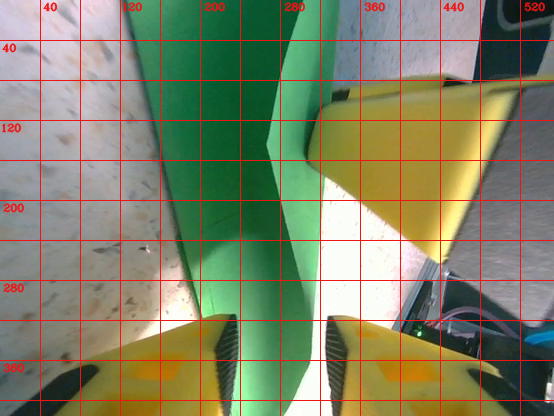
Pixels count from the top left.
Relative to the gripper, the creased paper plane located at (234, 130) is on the left.
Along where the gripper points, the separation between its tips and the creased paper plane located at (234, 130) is 2.5 centimeters.
